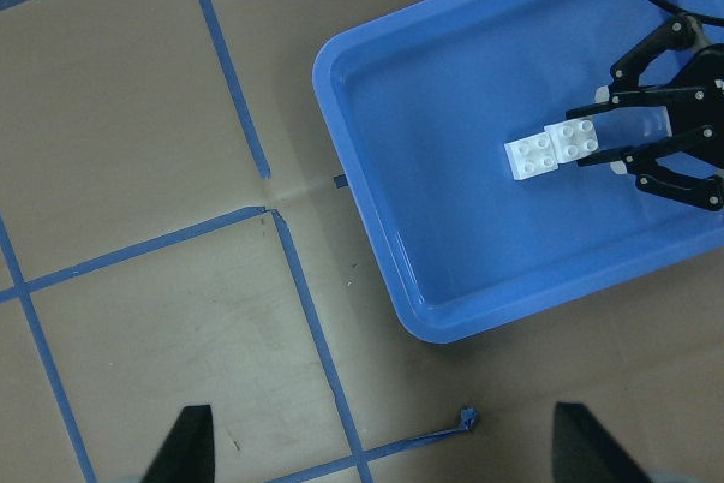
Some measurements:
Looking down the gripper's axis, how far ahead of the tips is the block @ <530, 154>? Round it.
roughly 31 centimetres
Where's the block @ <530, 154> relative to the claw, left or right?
right
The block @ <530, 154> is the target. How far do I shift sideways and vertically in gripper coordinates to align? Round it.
right by 14 centimetres; up by 7 centimetres
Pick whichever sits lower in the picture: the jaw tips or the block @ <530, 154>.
the jaw tips
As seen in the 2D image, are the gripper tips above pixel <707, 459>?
yes
